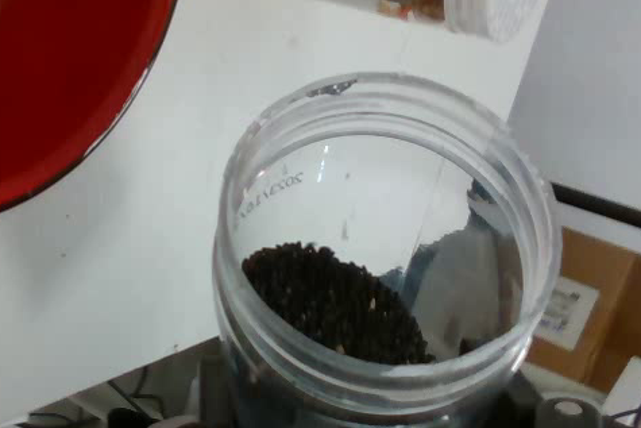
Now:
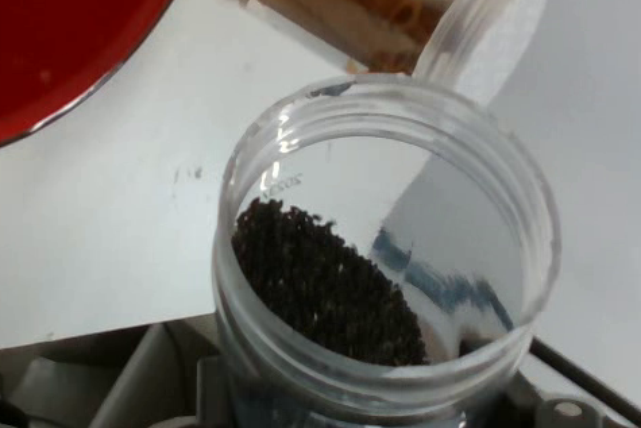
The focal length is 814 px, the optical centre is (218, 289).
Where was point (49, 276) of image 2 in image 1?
[156, 291]
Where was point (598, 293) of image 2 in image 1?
out of view
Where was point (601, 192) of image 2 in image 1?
out of view
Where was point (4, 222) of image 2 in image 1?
[98, 251]
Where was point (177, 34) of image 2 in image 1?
[211, 30]
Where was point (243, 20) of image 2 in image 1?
out of view
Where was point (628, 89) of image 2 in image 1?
out of view
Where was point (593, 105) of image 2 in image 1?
out of view
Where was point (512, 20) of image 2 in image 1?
out of view
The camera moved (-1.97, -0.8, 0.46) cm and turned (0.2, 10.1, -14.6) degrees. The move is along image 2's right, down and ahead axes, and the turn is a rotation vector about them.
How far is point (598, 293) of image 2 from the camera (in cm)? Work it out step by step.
In image 1: out of view, so can't triangulate
Estimated depth ≈ 83.7 cm
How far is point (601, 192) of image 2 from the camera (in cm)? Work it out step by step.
In image 1: out of view, so can't triangulate
Estimated depth ≈ 79.8 cm
